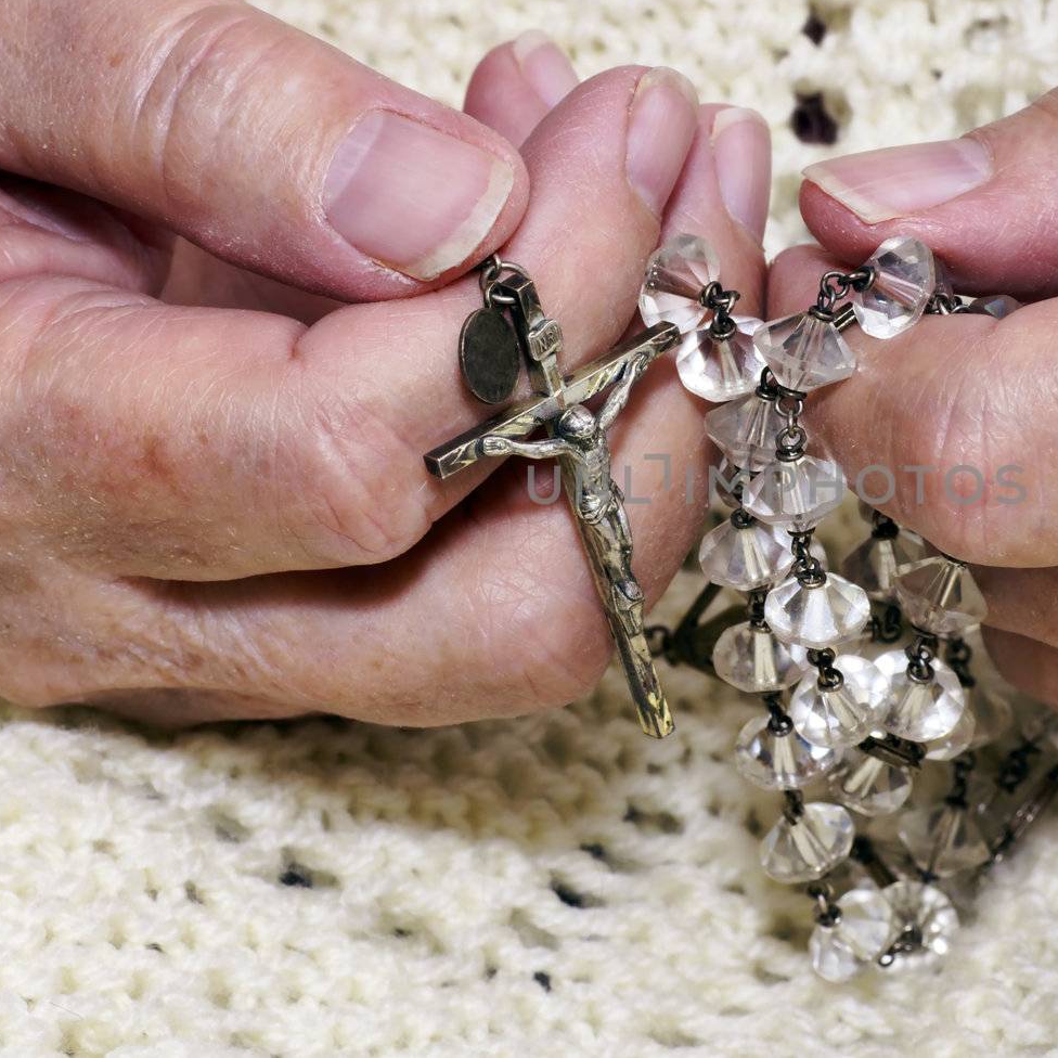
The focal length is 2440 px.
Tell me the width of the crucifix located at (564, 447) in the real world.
2.4 cm
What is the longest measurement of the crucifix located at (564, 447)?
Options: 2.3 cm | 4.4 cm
4.4 cm
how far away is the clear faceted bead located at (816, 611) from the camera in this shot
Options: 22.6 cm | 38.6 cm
22.6 cm
